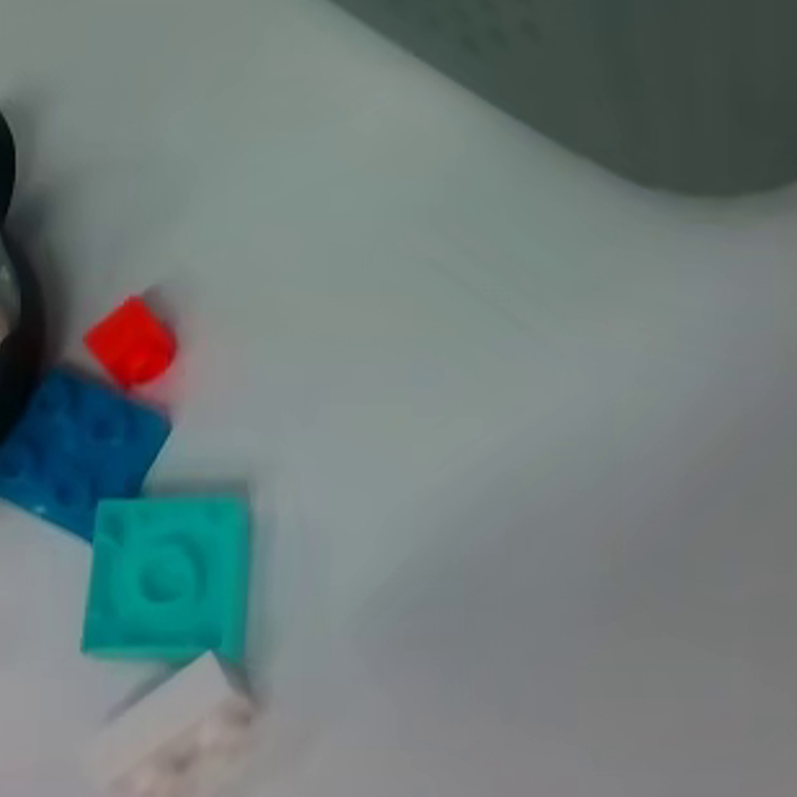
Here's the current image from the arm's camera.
> If this photo were cut into a left photo and a right photo, which one, left or right, would the blue block near 83,447 mostly fit into?
left
> To group a napkin with the blue block near 83,447, which side of the photo, right or left, should it be placed on?
left
> If the teal block near 168,553 were pushed a little toward the right edge of the frame, would it get farther from the centre?
no
